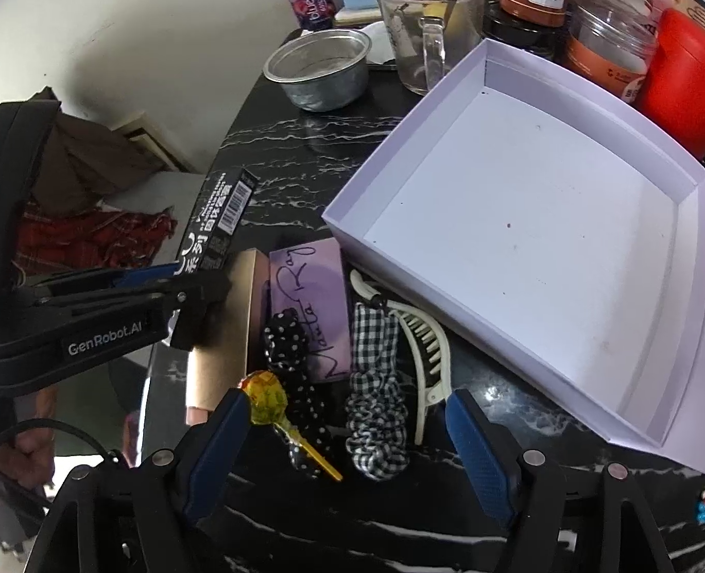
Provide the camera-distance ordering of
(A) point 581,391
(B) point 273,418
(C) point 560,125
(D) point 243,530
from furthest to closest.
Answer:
1. (C) point 560,125
2. (D) point 243,530
3. (B) point 273,418
4. (A) point 581,391

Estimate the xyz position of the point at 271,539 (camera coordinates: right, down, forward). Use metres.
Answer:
(-0.057, 0.176, 0.164)

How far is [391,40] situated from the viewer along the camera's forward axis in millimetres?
209

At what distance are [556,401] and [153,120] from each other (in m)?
0.897

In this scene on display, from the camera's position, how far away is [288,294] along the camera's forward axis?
0.651 ft

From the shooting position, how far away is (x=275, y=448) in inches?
7.31

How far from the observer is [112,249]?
60.2 cm

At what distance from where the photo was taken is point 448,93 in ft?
0.637

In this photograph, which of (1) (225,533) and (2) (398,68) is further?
(2) (398,68)

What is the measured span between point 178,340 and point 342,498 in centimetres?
14.2

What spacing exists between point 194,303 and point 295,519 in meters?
0.154

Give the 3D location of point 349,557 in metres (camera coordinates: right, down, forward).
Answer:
(-0.001, 0.176, 0.151)

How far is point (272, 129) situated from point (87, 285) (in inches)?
8.63

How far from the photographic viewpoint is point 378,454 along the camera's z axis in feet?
0.475

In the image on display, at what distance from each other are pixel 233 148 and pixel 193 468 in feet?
0.980

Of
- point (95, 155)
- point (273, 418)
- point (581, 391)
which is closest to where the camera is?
point (581, 391)

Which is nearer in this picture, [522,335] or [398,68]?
[522,335]

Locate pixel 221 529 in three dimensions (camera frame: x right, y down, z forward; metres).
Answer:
(-0.099, 0.181, 0.172)

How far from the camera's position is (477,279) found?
18.8cm

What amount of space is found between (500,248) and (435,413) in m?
0.112

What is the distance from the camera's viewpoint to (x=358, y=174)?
0.546 feet

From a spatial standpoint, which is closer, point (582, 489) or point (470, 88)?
point (582, 489)

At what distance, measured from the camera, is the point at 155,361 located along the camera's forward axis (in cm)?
22.8
